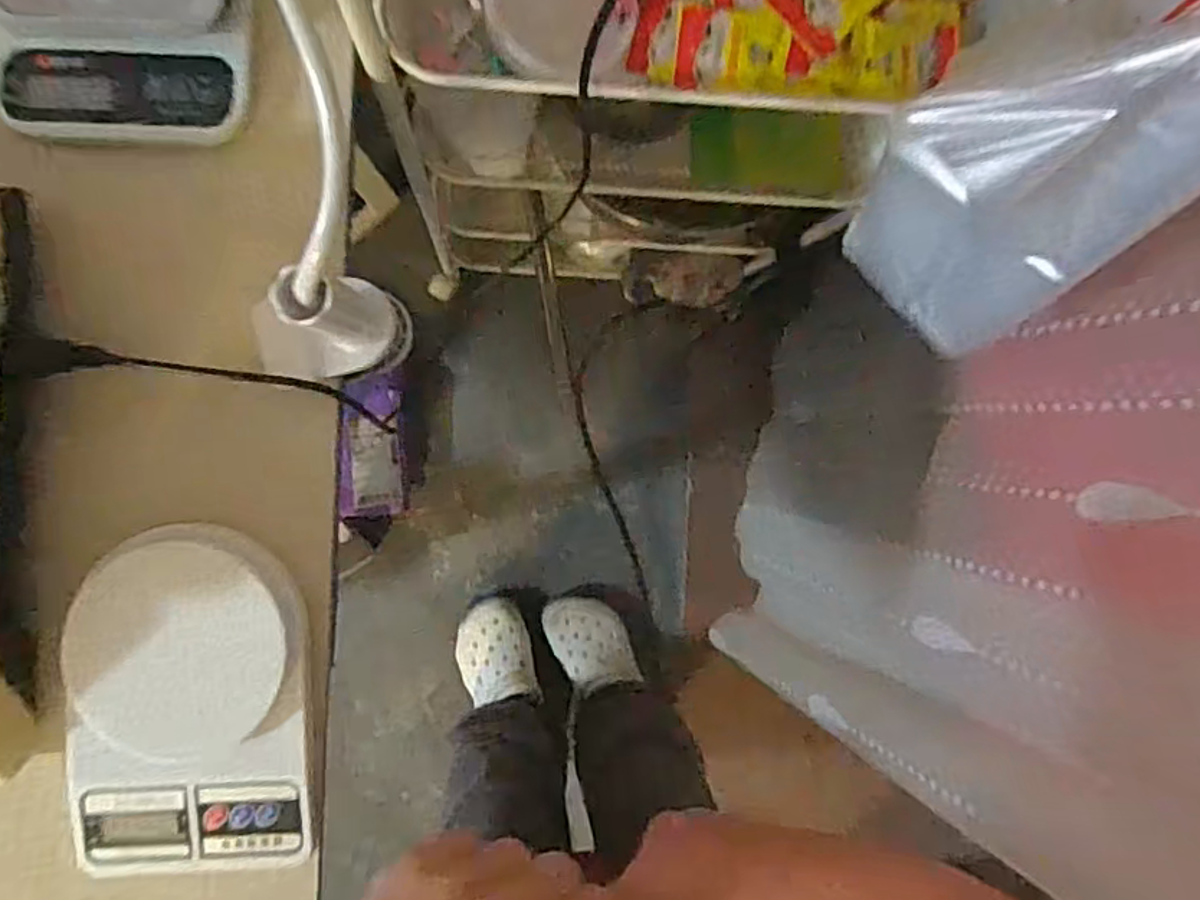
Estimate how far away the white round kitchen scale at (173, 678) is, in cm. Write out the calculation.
Edge pixels: (186, 524), (186, 872)
Physical size ≈ 18.9 cm
Apparent size = 872 - 524 = 348 px
Focal length ≈ 810 px
Distance = focal length × physical size / apparent size = 810 × 18.9 / 348 = 44.0 cm
